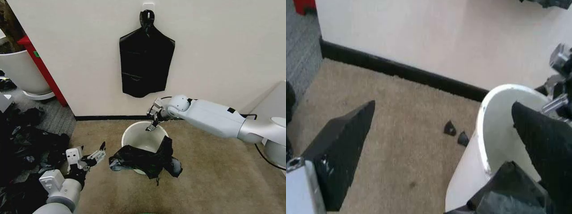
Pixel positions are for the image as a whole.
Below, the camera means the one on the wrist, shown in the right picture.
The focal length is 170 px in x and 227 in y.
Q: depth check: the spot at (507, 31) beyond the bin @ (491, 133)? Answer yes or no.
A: Yes.
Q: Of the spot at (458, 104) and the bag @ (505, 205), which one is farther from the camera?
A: The spot at (458, 104).
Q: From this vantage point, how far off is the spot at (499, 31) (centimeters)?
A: 54.3 centimeters.
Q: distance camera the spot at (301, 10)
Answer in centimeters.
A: 69.4 centimeters.
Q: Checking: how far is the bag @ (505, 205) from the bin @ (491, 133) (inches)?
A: 8.9 inches.
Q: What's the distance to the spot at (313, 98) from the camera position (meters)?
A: 0.539 meters.
